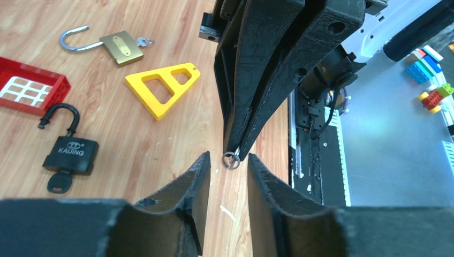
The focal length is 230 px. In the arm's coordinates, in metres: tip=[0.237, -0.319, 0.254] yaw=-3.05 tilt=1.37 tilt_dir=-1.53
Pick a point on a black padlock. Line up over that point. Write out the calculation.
Black padlock: pixel (70, 159)
Spot straight below the gripper: (191, 210)
Error right in the picture ~ -0.173 m
Error up in the picture ~ 0.054 m
Picture right, in the arm's axes = (cos(yaw), sin(yaw)) = (cos(-3.05), sin(-3.05)) = (-0.996, -0.091)
Picture up, in the arm's axes = (-sin(yaw), cos(yaw)) = (0.091, -0.996)
Move = error right * picture right + error up * picture up = -0.173 * (-0.996, -0.091) + 0.054 * (0.091, -0.996) = (0.177, -0.038) m
New position = tip + move = (0.237, -0.319) + (0.177, -0.038) = (0.414, -0.357) m
Length of the move = sqrt(0.177**2 + (-0.038)**2) = 0.181 m
Lined up before moving (within 0.02 m)? 0.181 >= 0.02, so no
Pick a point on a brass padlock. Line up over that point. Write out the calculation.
Brass padlock: pixel (122, 46)
Spot straight below the gripper: (191, 210)
Error right in the picture ~ -0.153 m
Error up in the picture ~ 0.277 m
Picture right, in the arm's axes = (cos(yaw), sin(yaw)) = (cos(-3.05), sin(-3.05)) = (-0.996, -0.091)
Picture up, in the arm's axes = (-sin(yaw), cos(yaw)) = (0.091, -0.996)
Move = error right * picture right + error up * picture up = -0.153 * (-0.996, -0.091) + 0.277 * (0.091, -0.996) = (0.178, -0.262) m
New position = tip + move = (0.237, -0.319) + (0.178, -0.262) = (0.415, -0.581) m
Length of the move = sqrt(0.178**2 + (-0.262)**2) = 0.317 m
Lined up before moving (within 0.02 m)? 0.317 >= 0.02, so no
